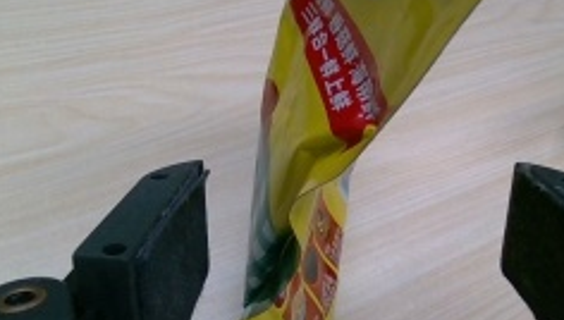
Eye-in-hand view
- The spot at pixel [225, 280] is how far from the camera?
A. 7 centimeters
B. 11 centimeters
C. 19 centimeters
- C. 19 centimeters
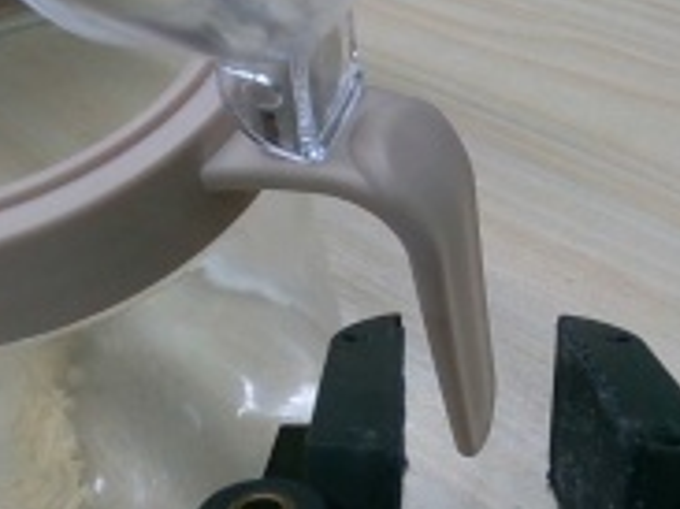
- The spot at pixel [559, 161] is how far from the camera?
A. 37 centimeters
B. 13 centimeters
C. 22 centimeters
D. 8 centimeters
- C. 22 centimeters
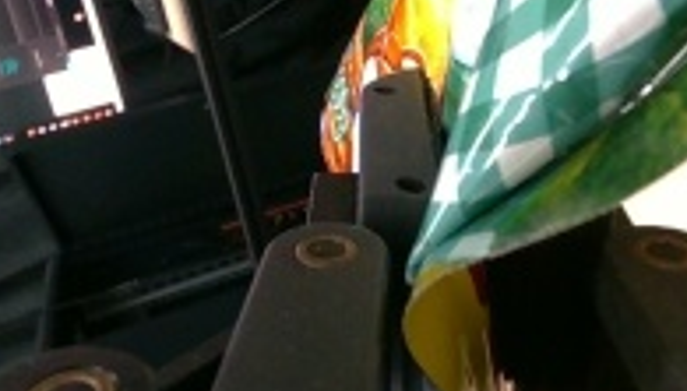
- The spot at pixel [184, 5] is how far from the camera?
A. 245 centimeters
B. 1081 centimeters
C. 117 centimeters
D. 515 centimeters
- C. 117 centimeters
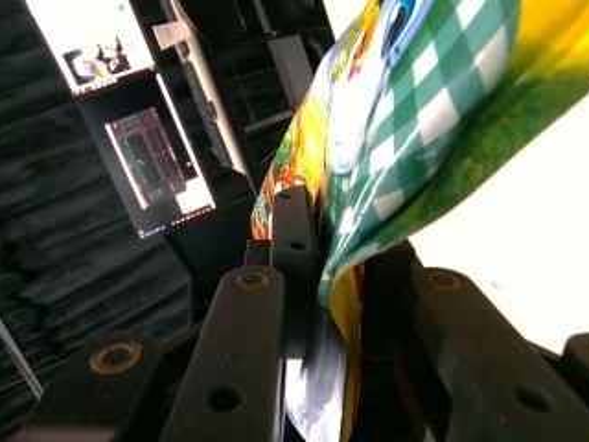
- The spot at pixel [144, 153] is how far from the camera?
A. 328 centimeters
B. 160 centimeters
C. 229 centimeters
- B. 160 centimeters
